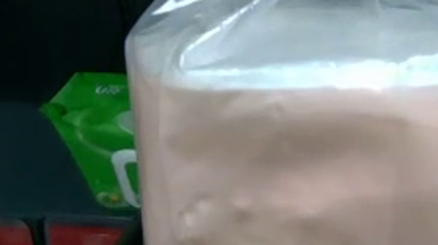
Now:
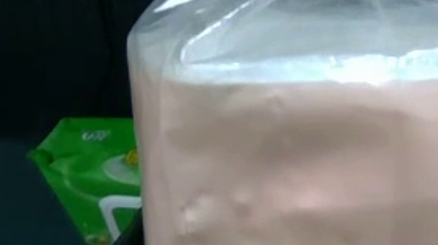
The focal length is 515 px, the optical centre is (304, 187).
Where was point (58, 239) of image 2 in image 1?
[70, 199]
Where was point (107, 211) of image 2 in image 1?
[120, 166]
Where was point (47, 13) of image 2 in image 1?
out of view
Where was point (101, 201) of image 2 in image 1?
[113, 156]
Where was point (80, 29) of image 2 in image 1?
out of view
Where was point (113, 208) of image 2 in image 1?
[126, 162]
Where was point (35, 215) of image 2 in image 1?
[47, 176]
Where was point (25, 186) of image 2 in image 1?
[37, 147]
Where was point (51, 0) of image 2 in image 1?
out of view
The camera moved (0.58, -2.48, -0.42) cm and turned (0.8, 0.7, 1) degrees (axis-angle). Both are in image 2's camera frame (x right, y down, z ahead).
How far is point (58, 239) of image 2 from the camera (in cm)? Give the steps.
Match in image 1: (70, 199)
Lens distortion: small
Without the rotation = (70, 199) rotated by (-0.8, -0.7, -1) degrees = (63, 210)
Parallax in y = 210 - 239 = -29 px
Pixels from centre = 210 - 187 = 23 px
Depth = (focal length × move down - pixels from centre × move ahead) / parallax = (515 × (-2.48) - 23 × (-0.42)) / (-29) = (-1277.2 - (-9.66)) / (-29) = -1267.54 / (-29) = 43.7 cm
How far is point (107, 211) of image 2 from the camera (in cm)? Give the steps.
Match in image 1: (120, 166)
Lens distortion: small
Without the rotation = (120, 166) rotated by (-0.8, -0.7, -1) degrees = (113, 176)
Parallax in y = 176 - 211 = -35 px
Pixels from centre = 176 - 187 = -11 px
Depth = (focal length × move down - pixels from centre × move ahead) / parallax = (515 × (-2.48) - (-11) × (-0.42)) / (-35) = (-1277.2 - 4.62) / (-35) = -1281.82 / (-35) = 36.6 cm
